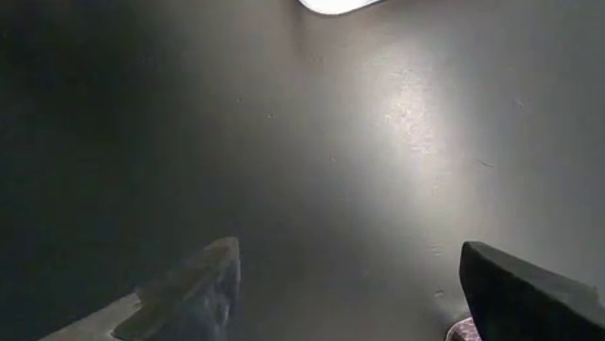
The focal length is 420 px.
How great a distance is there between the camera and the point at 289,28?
0.807ft

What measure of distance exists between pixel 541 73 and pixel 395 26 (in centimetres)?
8.4

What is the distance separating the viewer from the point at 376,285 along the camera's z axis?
22.6 centimetres

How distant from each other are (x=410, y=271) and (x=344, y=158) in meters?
0.070

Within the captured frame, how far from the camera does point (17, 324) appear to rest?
0.241 meters

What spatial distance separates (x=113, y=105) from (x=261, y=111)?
0.088m

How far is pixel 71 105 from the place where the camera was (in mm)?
253

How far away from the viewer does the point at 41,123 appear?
25.3 cm

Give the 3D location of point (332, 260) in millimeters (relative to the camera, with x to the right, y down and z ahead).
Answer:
(16, 49, 229)

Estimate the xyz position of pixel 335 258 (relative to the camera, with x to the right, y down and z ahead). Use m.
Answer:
(0.018, 0.048, 0.230)

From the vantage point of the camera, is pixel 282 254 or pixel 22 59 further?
pixel 22 59

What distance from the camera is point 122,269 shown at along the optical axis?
23.9cm

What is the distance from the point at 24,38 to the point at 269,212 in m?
0.183

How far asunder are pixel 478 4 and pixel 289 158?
0.448 ft

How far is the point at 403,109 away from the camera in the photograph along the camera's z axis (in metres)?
0.235

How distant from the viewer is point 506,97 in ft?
0.758

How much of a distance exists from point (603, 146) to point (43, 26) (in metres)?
0.327

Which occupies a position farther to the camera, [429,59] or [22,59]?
[22,59]

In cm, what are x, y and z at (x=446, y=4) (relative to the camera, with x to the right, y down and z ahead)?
(8.1, -9.3, 24.0)

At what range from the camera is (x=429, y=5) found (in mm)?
240
